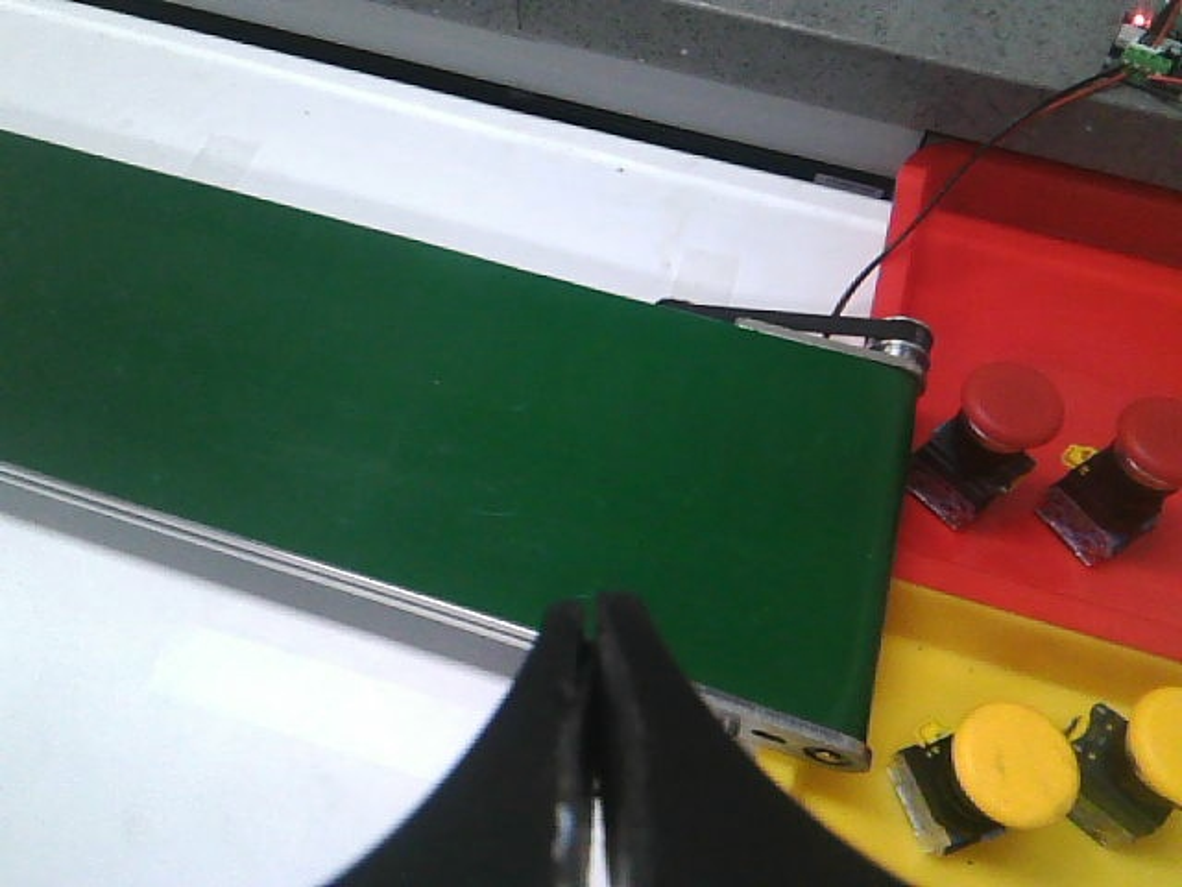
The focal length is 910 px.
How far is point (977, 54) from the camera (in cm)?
42.5
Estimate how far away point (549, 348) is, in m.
0.37
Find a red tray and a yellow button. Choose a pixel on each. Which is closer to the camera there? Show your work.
Red tray: at (1044, 267), depth ≈ 48.0 cm
Yellow button: at (1016, 765), depth ≈ 28.1 cm
Depths: 28.1 < 48.0
Answer: yellow button
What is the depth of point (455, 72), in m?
0.54
